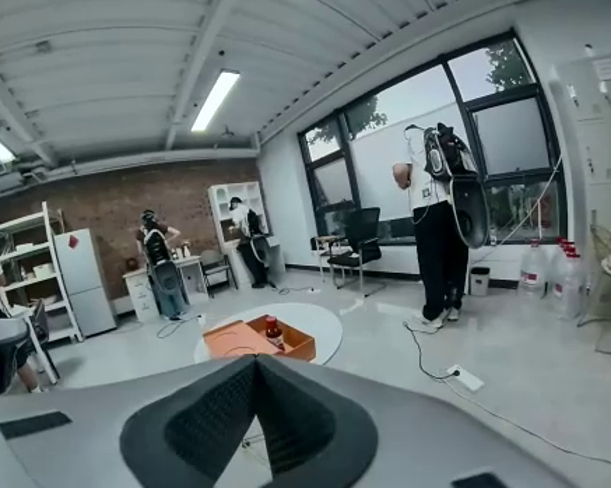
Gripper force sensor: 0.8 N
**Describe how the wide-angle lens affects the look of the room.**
The view is visibly distorted, with the room tilted and its straight lines bent.

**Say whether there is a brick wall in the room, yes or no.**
Yes, at the back.

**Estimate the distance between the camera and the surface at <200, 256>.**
roughly 3.19 m

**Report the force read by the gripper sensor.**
0.8 N

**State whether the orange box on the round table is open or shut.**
The orange box is open.

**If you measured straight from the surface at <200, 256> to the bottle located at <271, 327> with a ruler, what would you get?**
roughly 3.11 m

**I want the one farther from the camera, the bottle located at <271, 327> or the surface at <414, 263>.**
the surface at <414, 263>

